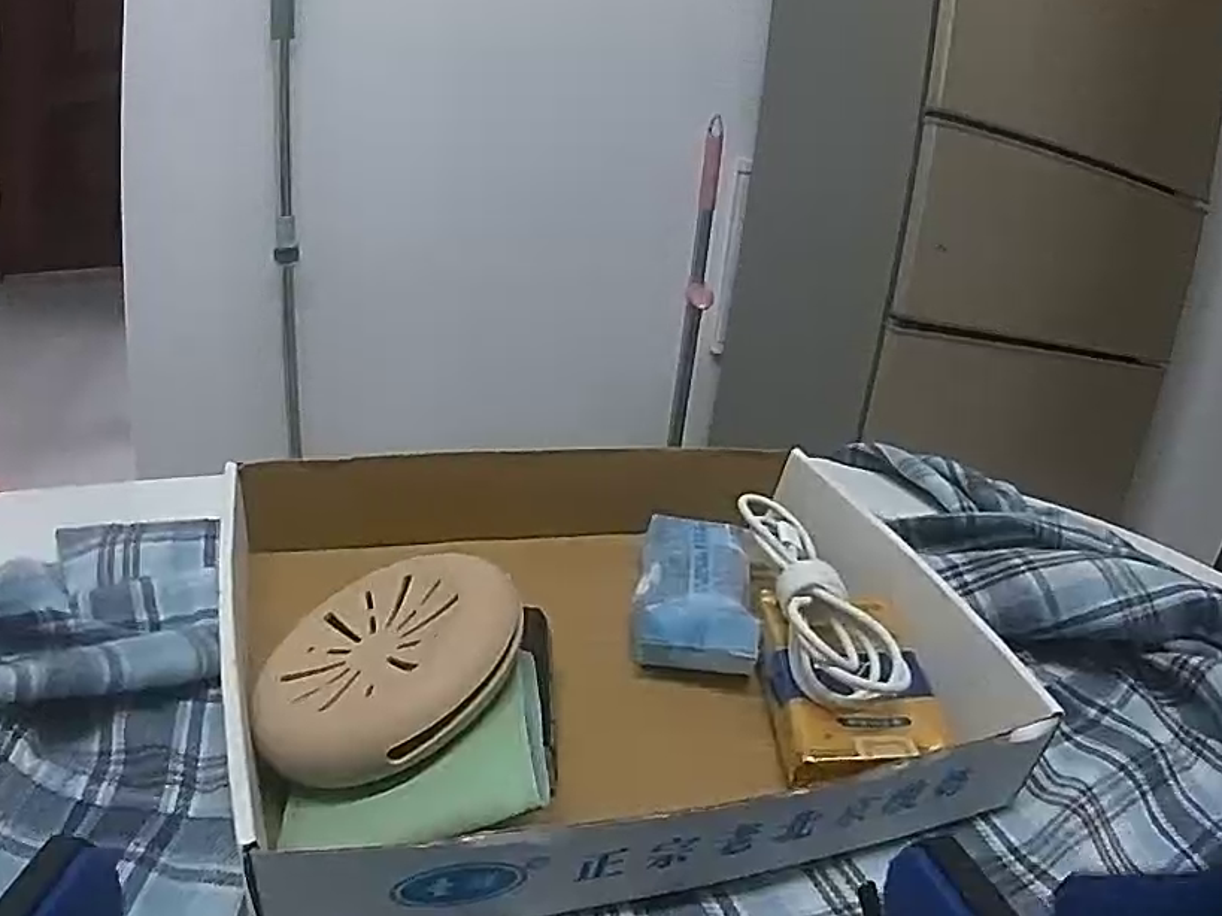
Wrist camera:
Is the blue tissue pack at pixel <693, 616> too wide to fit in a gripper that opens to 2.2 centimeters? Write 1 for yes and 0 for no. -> 1
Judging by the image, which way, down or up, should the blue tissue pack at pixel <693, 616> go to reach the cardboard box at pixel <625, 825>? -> down
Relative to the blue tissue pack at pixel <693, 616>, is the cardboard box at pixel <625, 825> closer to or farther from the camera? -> closer
